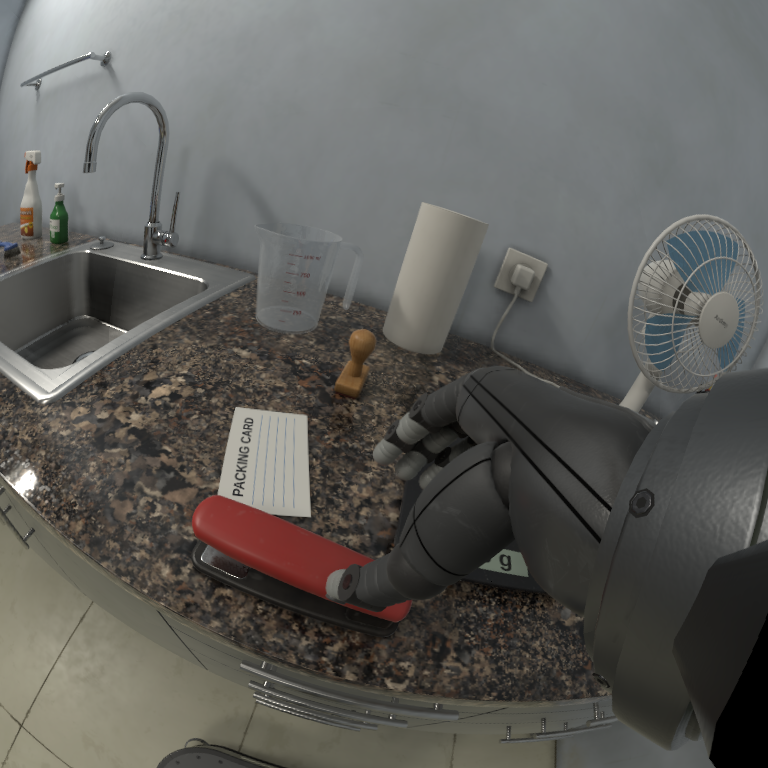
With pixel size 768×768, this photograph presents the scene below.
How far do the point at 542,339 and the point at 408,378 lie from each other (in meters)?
0.36

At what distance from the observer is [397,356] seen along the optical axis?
1.771ft

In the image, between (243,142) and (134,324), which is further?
(134,324)

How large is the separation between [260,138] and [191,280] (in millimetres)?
321

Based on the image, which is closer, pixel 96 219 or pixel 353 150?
pixel 353 150

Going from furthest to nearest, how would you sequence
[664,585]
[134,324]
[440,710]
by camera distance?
1. [134,324]
2. [440,710]
3. [664,585]

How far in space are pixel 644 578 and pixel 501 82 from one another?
0.72 meters

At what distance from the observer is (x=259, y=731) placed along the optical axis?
1.880 feet

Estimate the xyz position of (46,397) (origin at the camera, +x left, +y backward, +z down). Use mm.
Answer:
(353, -248, 14)

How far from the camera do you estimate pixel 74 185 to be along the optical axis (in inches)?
25.09

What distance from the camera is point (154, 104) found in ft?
1.35

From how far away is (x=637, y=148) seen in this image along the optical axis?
44.1 centimetres

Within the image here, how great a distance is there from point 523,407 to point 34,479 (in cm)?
35.0

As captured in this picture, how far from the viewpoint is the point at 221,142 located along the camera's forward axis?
1.866ft

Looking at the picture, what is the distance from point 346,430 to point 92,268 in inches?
30.86

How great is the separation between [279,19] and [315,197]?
432mm

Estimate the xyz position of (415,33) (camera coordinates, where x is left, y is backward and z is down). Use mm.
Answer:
(-58, -416, -644)

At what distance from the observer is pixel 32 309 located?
0.50 meters

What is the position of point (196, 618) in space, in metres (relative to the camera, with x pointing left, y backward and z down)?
(0.118, -0.166, 0.148)

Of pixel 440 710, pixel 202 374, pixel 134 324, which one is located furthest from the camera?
pixel 134 324

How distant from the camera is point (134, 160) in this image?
1.960 ft

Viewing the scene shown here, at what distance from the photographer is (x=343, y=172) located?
1.903ft

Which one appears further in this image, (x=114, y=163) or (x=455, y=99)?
(x=114, y=163)
